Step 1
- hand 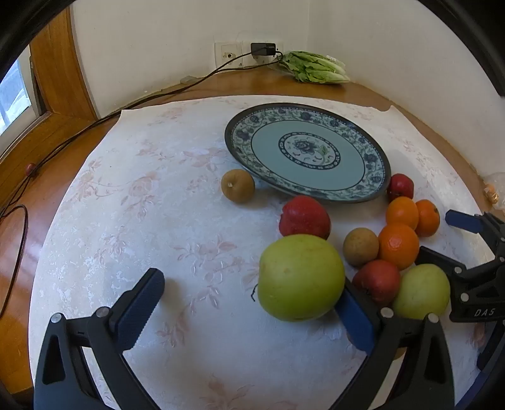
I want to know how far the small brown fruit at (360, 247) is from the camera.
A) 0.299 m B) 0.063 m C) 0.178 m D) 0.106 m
D) 0.106 m
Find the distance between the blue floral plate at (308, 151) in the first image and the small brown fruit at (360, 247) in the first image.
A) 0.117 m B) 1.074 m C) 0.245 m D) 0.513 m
A) 0.117 m
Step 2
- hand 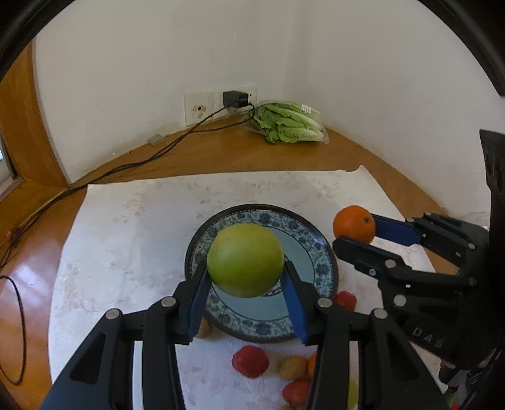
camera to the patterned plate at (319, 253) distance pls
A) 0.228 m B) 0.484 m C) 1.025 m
A) 0.228 m
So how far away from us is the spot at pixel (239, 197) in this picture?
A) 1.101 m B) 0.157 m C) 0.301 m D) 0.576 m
C) 0.301 m
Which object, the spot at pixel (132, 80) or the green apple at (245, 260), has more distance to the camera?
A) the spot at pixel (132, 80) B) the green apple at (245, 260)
A) the spot at pixel (132, 80)
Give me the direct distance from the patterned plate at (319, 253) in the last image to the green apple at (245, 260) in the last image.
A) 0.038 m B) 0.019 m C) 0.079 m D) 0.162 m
D) 0.162 m
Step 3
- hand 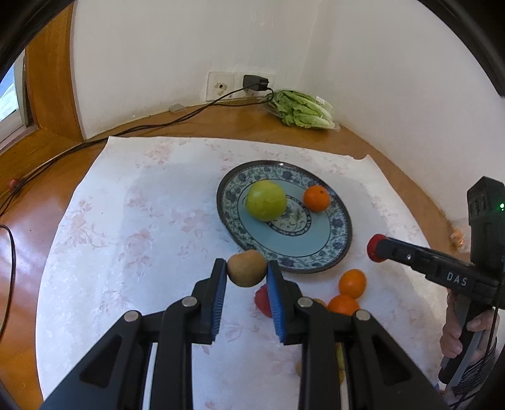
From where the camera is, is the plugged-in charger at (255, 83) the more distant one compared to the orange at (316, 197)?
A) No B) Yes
B) Yes
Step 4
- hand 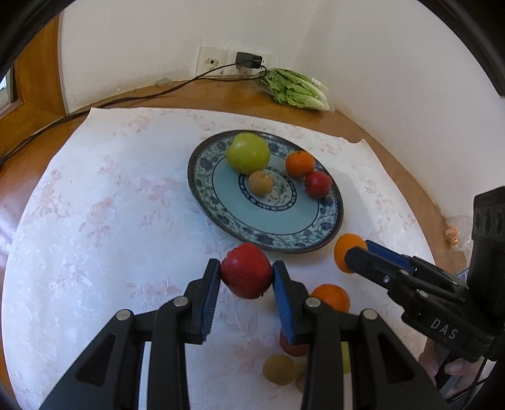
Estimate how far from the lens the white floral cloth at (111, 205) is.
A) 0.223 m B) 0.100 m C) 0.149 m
C) 0.149 m
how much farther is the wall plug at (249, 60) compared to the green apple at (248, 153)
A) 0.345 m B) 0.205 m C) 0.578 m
B) 0.205 m
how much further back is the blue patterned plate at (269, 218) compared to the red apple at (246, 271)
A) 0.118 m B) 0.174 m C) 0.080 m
C) 0.080 m
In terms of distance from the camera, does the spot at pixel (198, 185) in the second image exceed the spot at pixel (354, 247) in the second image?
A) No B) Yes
B) Yes
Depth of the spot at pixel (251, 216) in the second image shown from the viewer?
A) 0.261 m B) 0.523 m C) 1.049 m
A) 0.261 m
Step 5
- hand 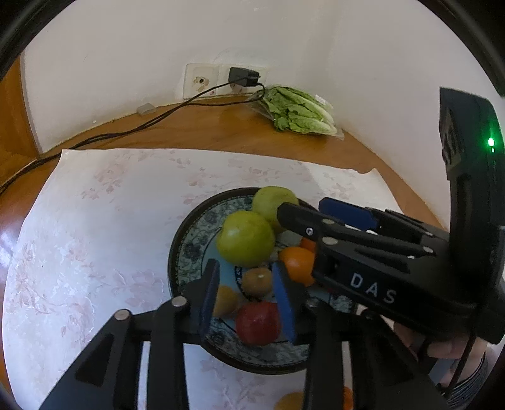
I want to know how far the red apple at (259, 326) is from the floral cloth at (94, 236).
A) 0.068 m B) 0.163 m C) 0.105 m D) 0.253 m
B) 0.163 m
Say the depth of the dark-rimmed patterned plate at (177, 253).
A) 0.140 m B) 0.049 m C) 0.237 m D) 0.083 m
A) 0.140 m
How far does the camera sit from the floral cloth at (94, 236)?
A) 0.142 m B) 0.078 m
A) 0.142 m
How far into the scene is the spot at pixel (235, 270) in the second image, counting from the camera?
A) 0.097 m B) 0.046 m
A) 0.097 m
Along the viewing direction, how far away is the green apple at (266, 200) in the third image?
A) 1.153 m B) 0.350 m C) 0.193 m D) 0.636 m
C) 0.193 m
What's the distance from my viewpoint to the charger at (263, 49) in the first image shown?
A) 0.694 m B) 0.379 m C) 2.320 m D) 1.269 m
B) 0.379 m
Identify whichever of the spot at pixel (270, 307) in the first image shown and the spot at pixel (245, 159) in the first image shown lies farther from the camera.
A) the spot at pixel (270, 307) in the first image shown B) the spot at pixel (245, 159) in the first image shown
B) the spot at pixel (245, 159) in the first image shown
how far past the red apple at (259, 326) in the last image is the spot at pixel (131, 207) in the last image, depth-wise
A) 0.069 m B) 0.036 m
A) 0.069 m
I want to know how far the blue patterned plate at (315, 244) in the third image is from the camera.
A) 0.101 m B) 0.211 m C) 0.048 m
B) 0.211 m
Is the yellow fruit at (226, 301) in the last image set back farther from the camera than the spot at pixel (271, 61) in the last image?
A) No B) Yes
A) No
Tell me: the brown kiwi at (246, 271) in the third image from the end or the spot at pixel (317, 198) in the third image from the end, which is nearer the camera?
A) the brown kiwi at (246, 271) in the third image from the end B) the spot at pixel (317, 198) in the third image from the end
A) the brown kiwi at (246, 271) in the third image from the end
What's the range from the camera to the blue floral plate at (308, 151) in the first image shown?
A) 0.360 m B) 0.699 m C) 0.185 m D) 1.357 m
C) 0.185 m
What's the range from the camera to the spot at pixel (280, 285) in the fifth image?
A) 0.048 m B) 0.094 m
B) 0.094 m
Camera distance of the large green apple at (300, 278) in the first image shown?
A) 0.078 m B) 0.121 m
A) 0.078 m
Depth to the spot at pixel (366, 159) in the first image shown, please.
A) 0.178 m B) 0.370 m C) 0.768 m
A) 0.178 m
